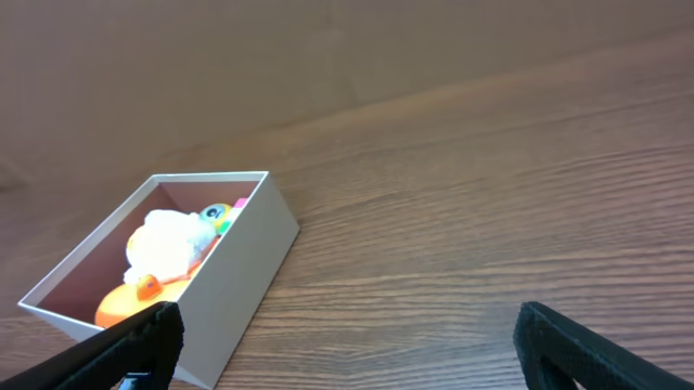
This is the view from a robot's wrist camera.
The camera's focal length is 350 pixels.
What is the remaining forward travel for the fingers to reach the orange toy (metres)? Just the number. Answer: 0.188
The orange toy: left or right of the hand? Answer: left
